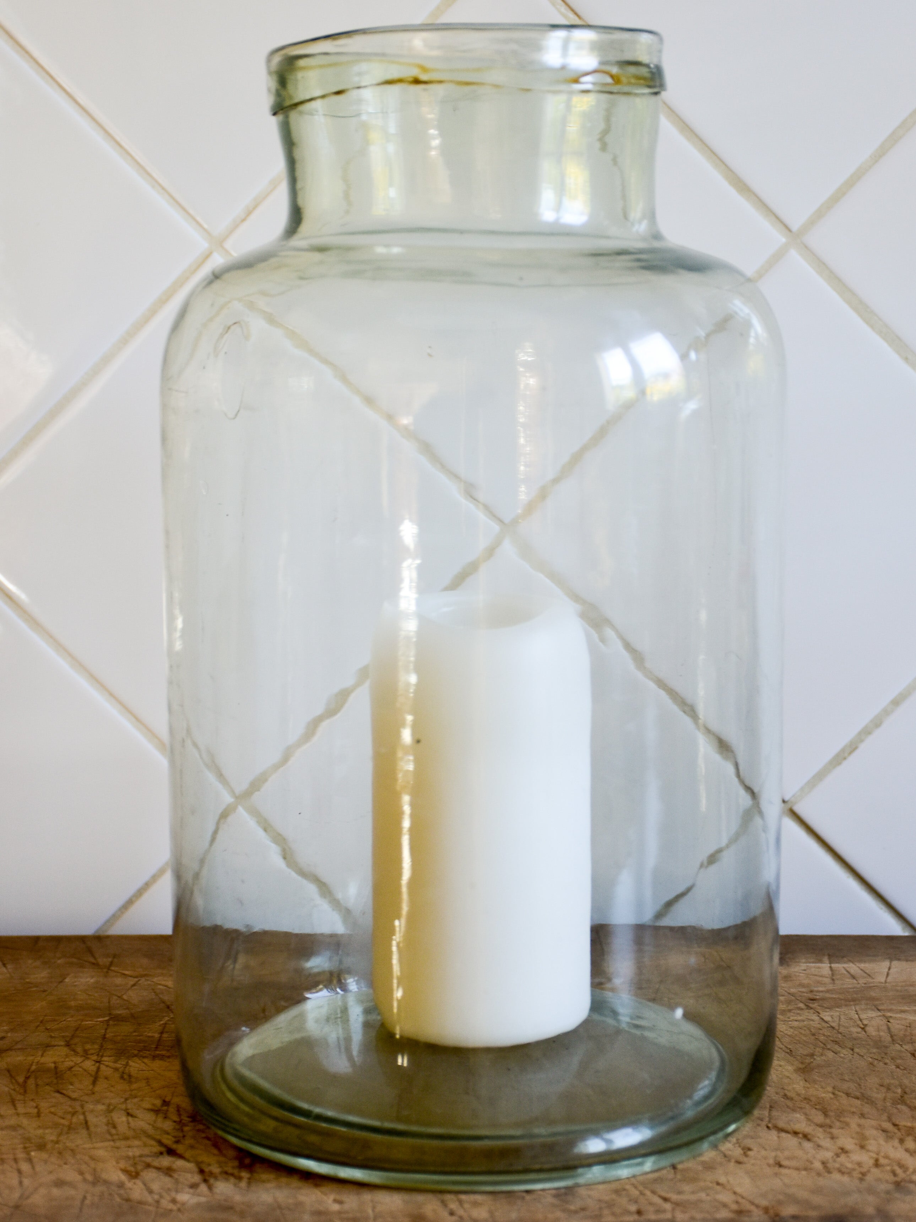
point x=556, y=203 camera distance (centimetres) = 65.9
the jar mouth opening depth (from camera) (centimetres) = 63.6
d(the white pillar candle at x=480, y=820, point x=556, y=203) (centimetres) = 20.9
depth to the greenish tint glass (centimetres) = 64.4
point x=553, y=290–the greenish tint glass at x=479, y=488 distance (centimetres) = 7.0
camera distance point x=188, y=85 minus point x=701, y=283 (centimetres) = 20.7
the white pillar candle depth estimate (centimetres) = 63.4
